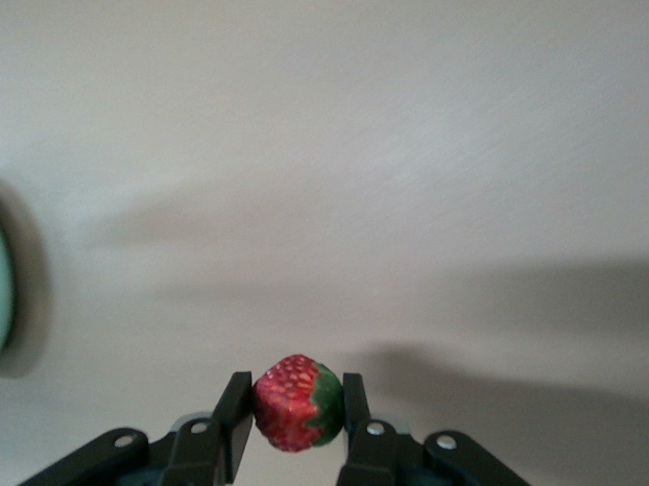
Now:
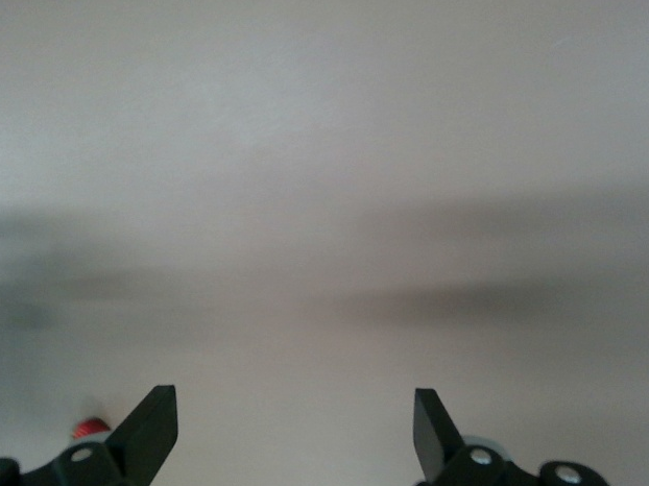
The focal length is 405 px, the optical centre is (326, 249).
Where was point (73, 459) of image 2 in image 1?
on the gripper
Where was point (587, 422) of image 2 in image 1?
out of view
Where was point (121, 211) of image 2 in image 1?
[304, 188]
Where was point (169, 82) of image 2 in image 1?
out of view
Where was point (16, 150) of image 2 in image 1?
[161, 104]
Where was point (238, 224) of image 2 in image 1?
[550, 208]
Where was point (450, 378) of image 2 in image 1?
out of view
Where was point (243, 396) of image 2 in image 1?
out of view
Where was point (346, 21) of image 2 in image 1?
out of view
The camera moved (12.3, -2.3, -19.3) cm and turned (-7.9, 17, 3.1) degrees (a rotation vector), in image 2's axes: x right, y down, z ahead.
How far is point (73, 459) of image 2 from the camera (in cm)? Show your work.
In image 1: it moves with the camera, so can't triangulate
Depth ≈ 10.3 cm
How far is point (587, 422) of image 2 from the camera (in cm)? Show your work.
In image 1: out of view, so can't triangulate
Depth ≈ 37.1 cm
